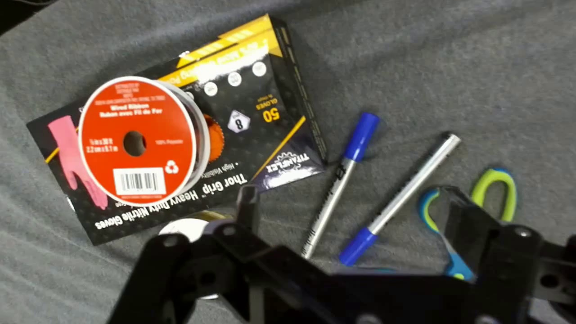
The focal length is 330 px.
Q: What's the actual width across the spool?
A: I'd put it at 0.101 m.
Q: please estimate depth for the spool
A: The depth is 0.247 m.
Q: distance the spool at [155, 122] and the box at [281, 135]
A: 0.097 m
